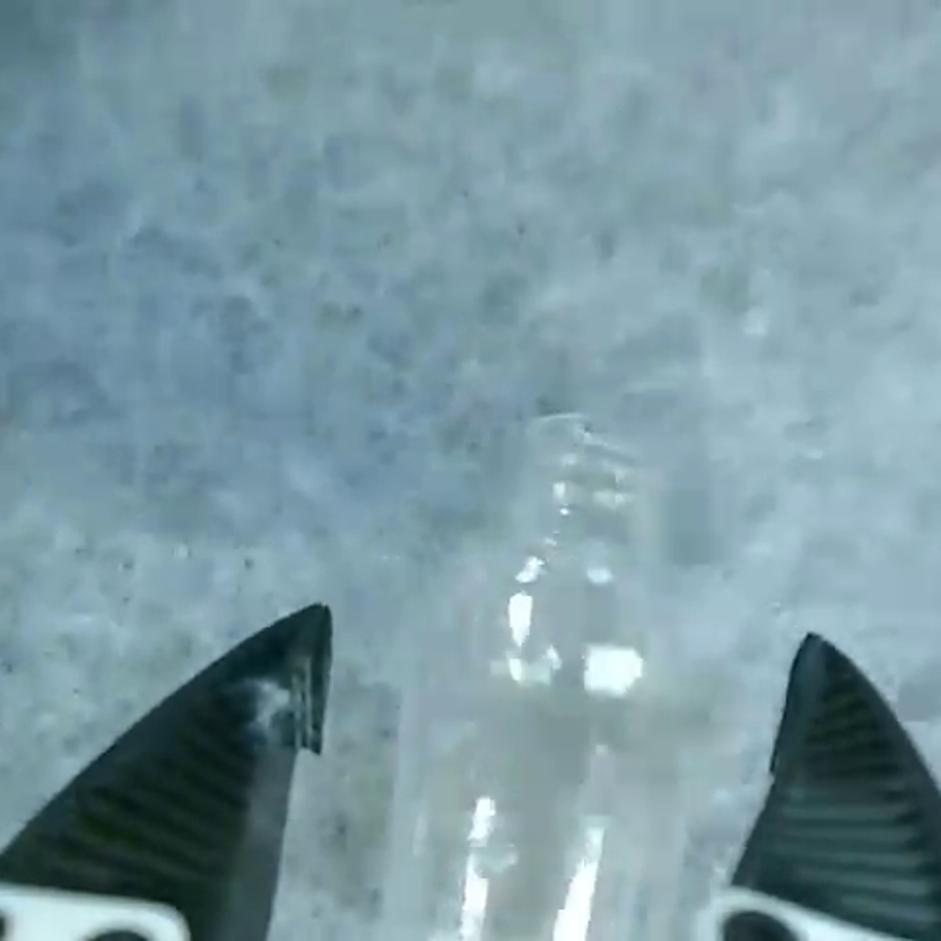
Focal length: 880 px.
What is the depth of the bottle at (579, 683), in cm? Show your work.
Real size ≈ 4.4 cm
Opposite edges: (410, 672), (680, 691)
Apparent size = √((680 - 410)² + (691 - 672)²) = 271 px
Depth = focal length · real size / apparent size = 880 · 4.4 / 271 = 14.3 cm
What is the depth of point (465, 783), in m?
0.153
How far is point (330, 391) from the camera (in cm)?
12.8
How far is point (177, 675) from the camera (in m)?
0.145
